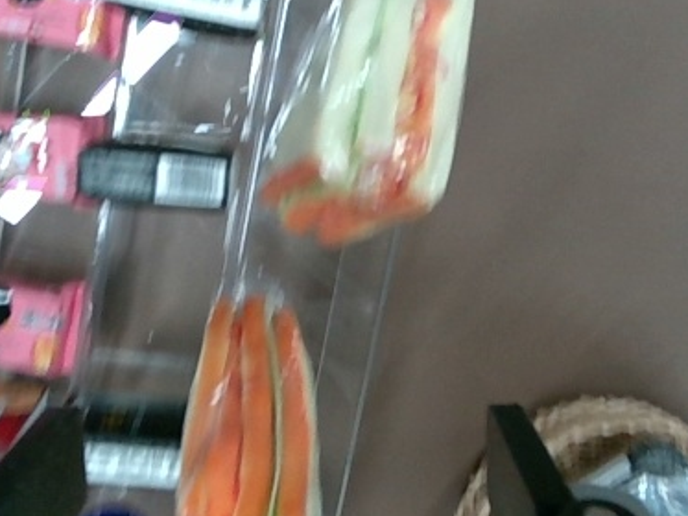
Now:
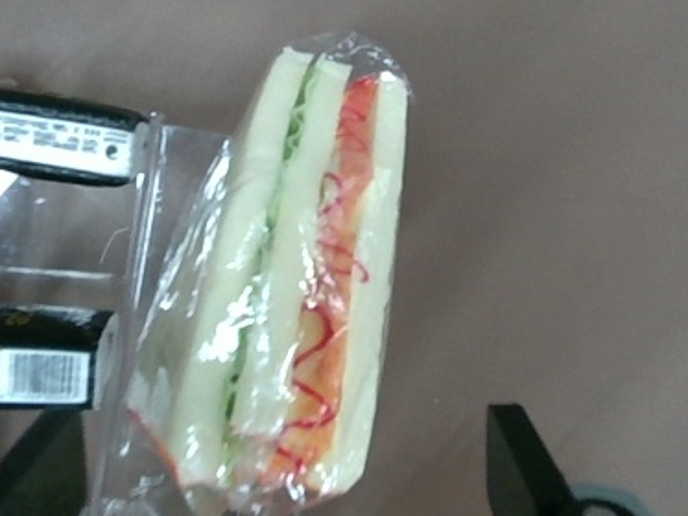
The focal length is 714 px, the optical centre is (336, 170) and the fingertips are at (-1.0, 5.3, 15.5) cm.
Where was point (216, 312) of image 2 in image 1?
[342, 78]
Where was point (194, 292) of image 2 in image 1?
[324, 71]
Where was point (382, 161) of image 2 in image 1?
out of view
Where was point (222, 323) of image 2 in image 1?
[346, 84]
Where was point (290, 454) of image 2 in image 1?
[398, 164]
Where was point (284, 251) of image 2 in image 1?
[388, 47]
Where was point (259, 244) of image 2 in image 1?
[370, 40]
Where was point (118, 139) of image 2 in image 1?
out of view
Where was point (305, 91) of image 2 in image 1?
out of view
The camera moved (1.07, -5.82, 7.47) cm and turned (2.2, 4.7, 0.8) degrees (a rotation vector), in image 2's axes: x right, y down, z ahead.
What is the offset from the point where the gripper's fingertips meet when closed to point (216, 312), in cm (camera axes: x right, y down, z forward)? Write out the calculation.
Same point in image 1: (342, 78)
Lens distortion: small
Without the rotation = (342, 78) rotated by (-2.2, -4.7, -0.8) degrees = (282, 106)
Disparity in y = 106 - 312 = -206 px
Pixels from centre = 106 - 170 = -64 px
Depth = (focal length · move down - pixels from centre · move ahead) / disparity = (714 · (-5.82) - (-64) · 7.47) / (-206) = (-4155.48 - (-478.08)) / (-206) = -3677.4 / (-206) = 17.9 cm
Right of the camera = (x - centre x) · depth / focal length = (216 - 336) · 17.9 / 714 = -3.0 cm
Down from the camera = (y - centre y) · depth / focal length = (312 - 170) · 17.9 / 714 = 3.6 cm
Offset = (right, down, depth) - fingertips = (-3.0, 3.6, 17.9) - (-1.0, 5.3, 15.5) = (-2.0, -1.7, 2.4) cm
Would the fingertips close on that exact spot? no
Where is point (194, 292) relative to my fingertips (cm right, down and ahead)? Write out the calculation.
Same point in image 1: (324, 71)
Lens distortion: small
Without the rotation = (324, 71) rotated by (-2.2, -4.7, -0.8) degrees = (264, 99)
Disparity in y = 99 - 292 = -193 px
Pixels from centre = 99 - 170 = -71 px
Depth = (focal length · move down - pixels from centre · move ahead) / disparity = (714 · (-5.82) - (-71) · 7.47) / (-193) = (-4155.48 - (-530.37)) / (-193) = -3625.11 / (-193) = 18.8 cm
Right of the camera = (x - centre x) · depth / focal length = (194 - 336) · 18.8 / 714 = -3.7 cm
Down from the camera = (y - centre y) · depth / focal length = (292 - 170) · 18.8 / 714 = 3.2 cm
Offset = (right, down, depth) - fingertips = (-3.7, 3.2, 18.8) - (-1.0, 5.3, 15.5) = (-2.7, -2.1, 3.3) cm
Would the fingertips close on that exact spot? no
